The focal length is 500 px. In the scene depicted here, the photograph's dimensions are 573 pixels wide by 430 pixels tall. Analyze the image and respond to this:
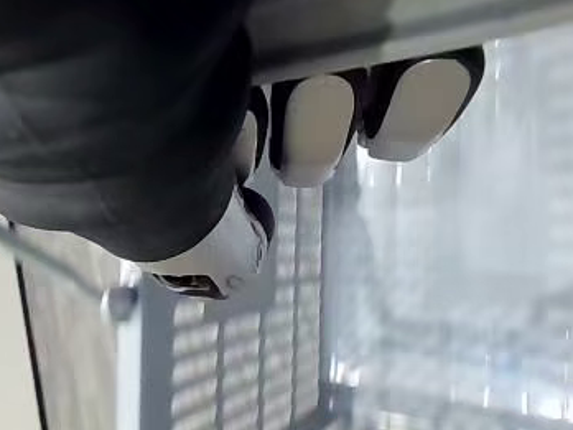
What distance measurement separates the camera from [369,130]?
10.1 cm

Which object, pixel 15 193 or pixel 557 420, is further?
pixel 557 420

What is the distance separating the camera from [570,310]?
30.0 centimetres

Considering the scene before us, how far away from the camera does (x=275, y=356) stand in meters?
0.307

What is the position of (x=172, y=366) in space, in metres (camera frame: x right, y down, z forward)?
(-0.055, 0.074, 0.232)

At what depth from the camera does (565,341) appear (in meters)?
0.300

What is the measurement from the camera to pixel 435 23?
2.66 inches

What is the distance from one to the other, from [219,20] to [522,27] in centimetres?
3.7

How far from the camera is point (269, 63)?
0.249 feet

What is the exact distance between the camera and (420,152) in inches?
4.12

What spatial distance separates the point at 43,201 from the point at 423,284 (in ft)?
0.966

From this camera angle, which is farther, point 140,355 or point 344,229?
point 344,229

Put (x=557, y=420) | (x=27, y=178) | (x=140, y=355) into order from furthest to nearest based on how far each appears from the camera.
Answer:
(x=557, y=420) → (x=140, y=355) → (x=27, y=178)

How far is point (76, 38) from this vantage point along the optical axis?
4.6 centimetres

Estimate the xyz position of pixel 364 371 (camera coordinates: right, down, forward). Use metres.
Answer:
(0.051, 0.104, 0.334)

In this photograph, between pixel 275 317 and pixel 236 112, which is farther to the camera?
pixel 275 317

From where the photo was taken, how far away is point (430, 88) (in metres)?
0.090

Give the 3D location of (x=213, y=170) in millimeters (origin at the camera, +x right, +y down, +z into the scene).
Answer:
(-11, -6, 72)

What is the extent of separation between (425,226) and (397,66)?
252 mm

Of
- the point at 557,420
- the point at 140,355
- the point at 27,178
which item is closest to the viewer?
the point at 27,178

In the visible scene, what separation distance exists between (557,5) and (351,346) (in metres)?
0.300

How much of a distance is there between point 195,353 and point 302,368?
10.1cm

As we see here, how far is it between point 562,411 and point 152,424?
0.228m
